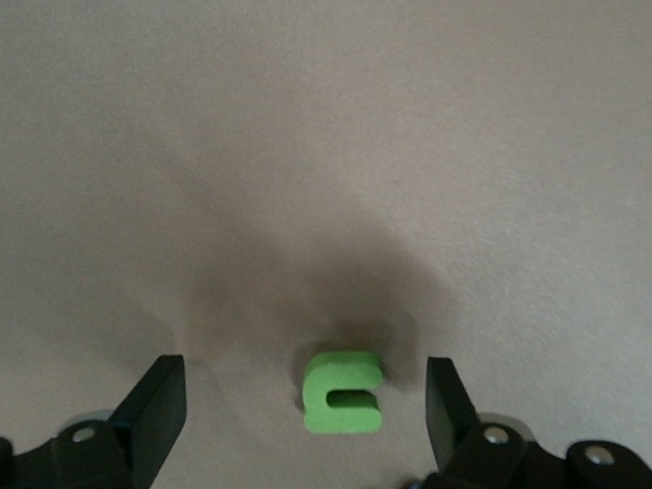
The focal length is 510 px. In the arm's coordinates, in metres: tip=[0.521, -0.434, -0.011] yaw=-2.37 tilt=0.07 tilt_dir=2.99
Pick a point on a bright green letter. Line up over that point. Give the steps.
Bright green letter: at (343, 391)
Going straight down, the gripper lands at: (304, 394)
Offset right in the picture ≈ 0.012 m
Offset up in the picture ≈ 0.002 m
Picture right, in the arm's axes = (cos(yaw), sin(yaw)) = (cos(-2.37), sin(-2.37)) = (-0.717, -0.697)
Picture up, in the arm's axes = (-sin(yaw), cos(yaw)) = (0.697, -0.717)
Move = offset right * picture right + offset up * picture up = 0.012 * (-0.717, -0.697) + 0.002 * (0.697, -0.717) = (-0.007, -0.010) m
Target = tip + move = (0.521, -0.434) + (-0.007, -0.010) = (0.514, -0.444) m
Distance to move = sqrt((-0.007)^2 + (-0.010)^2) = 0.012 m
Lined up before the move (within 0.02 m)? 0.012 < 0.02, so yes
